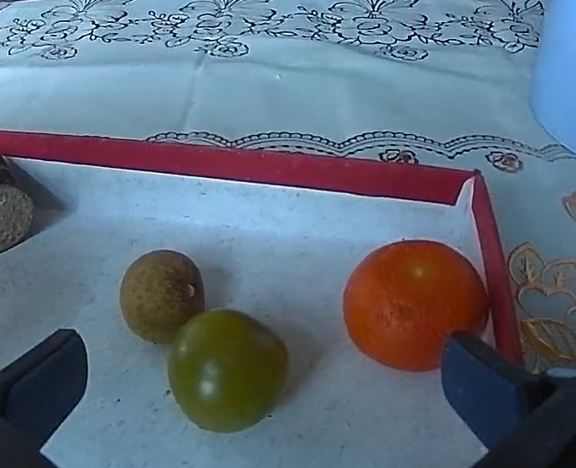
Seen from the camera, the spot at pixel <405, 14> lies at a depth of 18.8 inches.
distance from the spot at pixel <26, 231> to the spot at pixel <534, 223> is roughly 8.4 inches
Of the spot at pixel <148, 418> and the spot at pixel <534, 223>, the camera is farther from the spot at pixel <534, 223>.
The 3D distance between the spot at pixel <31, 203> and the spot at pixel <148, 418> comes to 4.2 inches.
